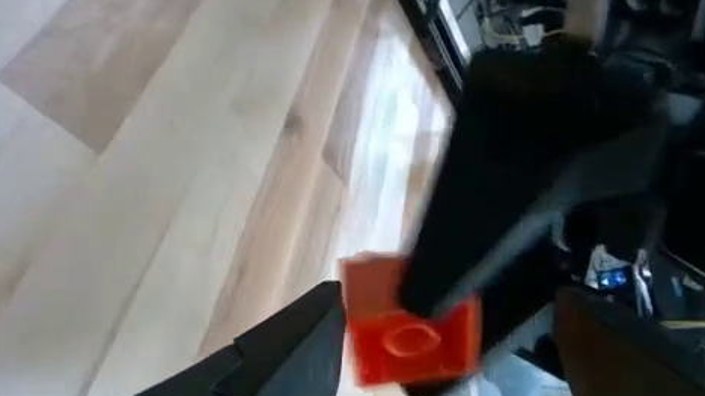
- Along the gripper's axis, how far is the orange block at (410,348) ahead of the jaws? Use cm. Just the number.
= 0.9
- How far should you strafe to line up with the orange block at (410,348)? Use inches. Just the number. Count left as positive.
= 0.4
